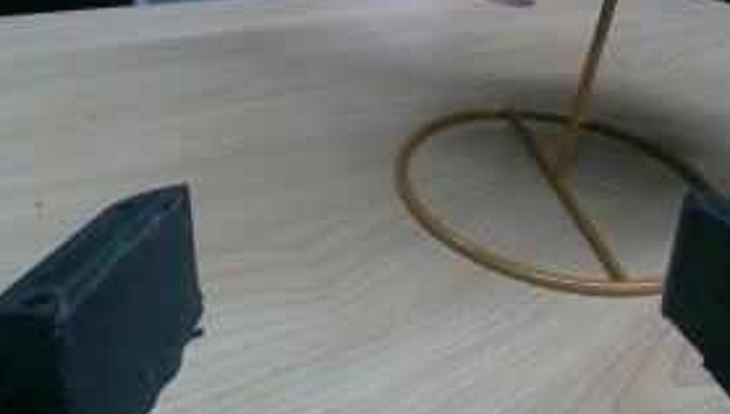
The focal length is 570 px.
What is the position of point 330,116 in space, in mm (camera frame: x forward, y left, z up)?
(336, 20, 53)

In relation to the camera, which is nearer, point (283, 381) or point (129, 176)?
point (283, 381)

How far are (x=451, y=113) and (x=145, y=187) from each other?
175 mm

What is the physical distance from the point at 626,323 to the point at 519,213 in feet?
0.24

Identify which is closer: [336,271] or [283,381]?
[283,381]

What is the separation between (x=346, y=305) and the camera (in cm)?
21.0

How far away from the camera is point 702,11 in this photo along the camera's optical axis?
1.916ft

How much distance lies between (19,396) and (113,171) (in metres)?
0.23

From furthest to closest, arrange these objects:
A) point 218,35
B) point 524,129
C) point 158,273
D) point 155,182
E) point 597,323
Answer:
point 218,35, point 524,129, point 155,182, point 597,323, point 158,273

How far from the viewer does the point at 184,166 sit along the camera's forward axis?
282 mm

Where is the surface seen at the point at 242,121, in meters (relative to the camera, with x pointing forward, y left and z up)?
(0.325, 0.070, 0.048)

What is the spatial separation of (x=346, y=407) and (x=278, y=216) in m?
0.10

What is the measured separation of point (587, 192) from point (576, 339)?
0.340 ft

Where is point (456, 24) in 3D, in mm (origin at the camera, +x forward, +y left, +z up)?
(494, -80, 160)

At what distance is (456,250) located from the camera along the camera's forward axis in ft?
0.79

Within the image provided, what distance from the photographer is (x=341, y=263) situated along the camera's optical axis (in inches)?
9.02

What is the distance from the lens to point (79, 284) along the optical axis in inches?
2.66

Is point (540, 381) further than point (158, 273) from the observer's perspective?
Yes

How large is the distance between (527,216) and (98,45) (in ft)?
1.07

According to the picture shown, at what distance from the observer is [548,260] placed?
0.774 feet

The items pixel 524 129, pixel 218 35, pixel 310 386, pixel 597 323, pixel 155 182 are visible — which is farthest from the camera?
pixel 218 35

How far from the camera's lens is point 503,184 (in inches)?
11.17

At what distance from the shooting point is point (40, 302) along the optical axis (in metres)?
0.07
